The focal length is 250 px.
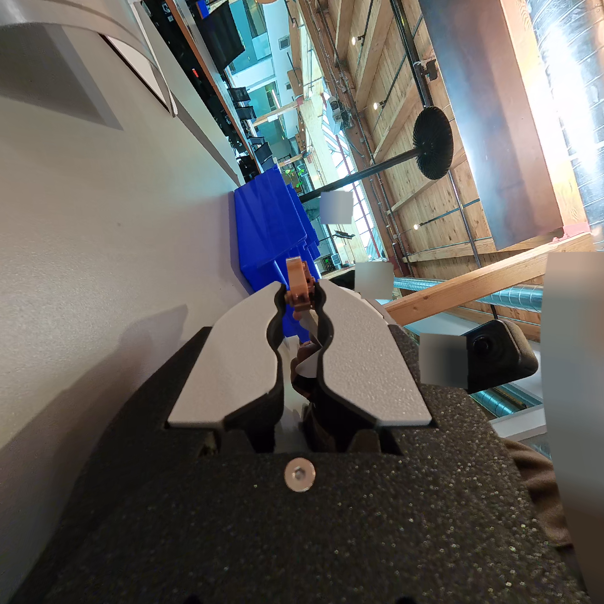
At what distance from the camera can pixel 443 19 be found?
1898 mm

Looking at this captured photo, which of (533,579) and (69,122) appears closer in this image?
(533,579)

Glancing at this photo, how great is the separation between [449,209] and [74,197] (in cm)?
498.9

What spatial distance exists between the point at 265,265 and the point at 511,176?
2527 mm

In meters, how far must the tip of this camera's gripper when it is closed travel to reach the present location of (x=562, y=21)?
2.357

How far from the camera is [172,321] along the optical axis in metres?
0.158

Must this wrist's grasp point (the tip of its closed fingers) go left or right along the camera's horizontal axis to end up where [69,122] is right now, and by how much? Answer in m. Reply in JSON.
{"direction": "left", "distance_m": 0.124}

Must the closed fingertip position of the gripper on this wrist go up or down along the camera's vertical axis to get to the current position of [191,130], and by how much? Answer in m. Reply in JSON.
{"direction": "up", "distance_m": 0.243}

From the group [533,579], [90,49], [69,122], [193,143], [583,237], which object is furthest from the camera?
[583,237]

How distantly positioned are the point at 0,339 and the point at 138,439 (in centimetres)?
5.7

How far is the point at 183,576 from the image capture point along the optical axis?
3.8cm

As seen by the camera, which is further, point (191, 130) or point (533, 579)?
point (191, 130)

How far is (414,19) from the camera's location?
11.008 feet

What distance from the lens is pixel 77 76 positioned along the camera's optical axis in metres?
0.157

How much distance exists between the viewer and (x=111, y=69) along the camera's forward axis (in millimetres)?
204

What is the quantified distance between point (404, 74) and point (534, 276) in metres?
4.043

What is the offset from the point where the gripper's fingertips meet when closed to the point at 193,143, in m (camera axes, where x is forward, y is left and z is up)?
(0.215, 0.153, 0.215)

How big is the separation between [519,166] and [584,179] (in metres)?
0.567

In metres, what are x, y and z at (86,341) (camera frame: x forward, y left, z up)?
(0.100, 0.085, -0.015)

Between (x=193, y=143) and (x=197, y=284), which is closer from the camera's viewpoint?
(x=197, y=284)

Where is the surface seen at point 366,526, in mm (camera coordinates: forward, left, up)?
(43, -11, -38)

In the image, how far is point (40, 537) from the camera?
0.068m

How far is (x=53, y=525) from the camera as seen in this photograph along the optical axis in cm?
7.1

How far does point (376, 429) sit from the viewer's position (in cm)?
6.2

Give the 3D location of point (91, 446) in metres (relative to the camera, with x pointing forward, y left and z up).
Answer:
(0.088, 0.073, -0.050)

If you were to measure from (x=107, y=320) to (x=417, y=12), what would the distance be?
202.02 inches

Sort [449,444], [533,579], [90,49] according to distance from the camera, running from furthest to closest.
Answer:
[90,49]
[449,444]
[533,579]
